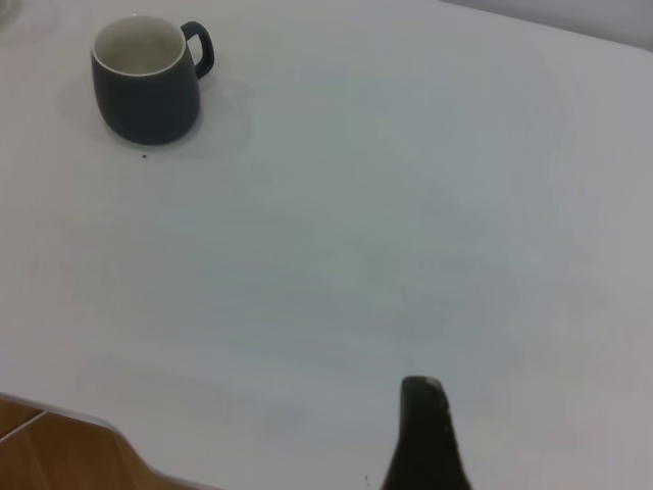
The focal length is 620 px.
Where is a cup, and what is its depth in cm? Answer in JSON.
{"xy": [143, 102], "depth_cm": 54.8}
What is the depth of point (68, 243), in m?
0.534
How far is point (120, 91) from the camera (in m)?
0.539
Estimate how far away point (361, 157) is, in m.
0.605
